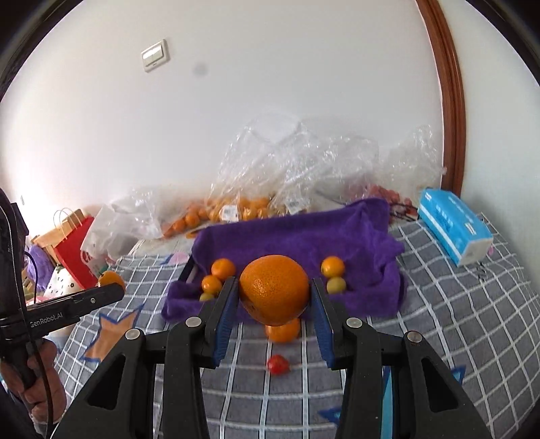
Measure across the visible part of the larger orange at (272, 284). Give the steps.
Actual span ≈ 3.8 cm
Edge pixels: (258, 258), (292, 319)
Span in the image = sqrt((292 - 258)^2 + (319 - 258)^2) = 70 px
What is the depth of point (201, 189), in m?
0.582
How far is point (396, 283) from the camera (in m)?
0.222
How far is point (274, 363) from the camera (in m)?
0.193
